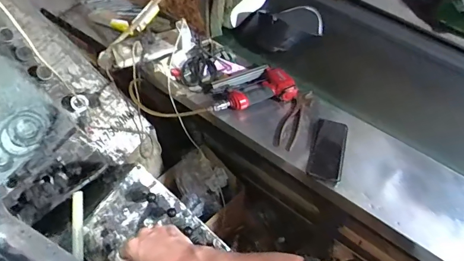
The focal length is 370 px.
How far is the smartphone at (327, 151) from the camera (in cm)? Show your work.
Edges: (334, 121), (321, 179)
Physical span parallel to the image plane ≈ 12.7 cm
Span in the image = √((334 - 321)² + (179 - 121)²) = 59 px
Depth = focal length × physical span / span in the image = 370 × 12.7 / 59 = 79.6 cm
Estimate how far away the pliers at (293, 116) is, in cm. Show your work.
Edges: (311, 90), (285, 149)
Physical span parallel to the image plane ≈ 14.3 cm
Span in the image = √((311 - 285)² + (149 - 90)²) = 64 px
Depth = focal length × physical span / span in the image = 370 × 14.3 / 64 = 82.7 cm
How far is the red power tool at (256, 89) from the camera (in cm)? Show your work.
Edges: (213, 105), (298, 90)
Physical span parallel to the image plane ≈ 20.1 cm
Span in the image = √((298 - 213)² + (105 - 90)²) = 86 px
Depth = focal length × physical span / span in the image = 370 × 20.1 / 86 = 86.5 cm
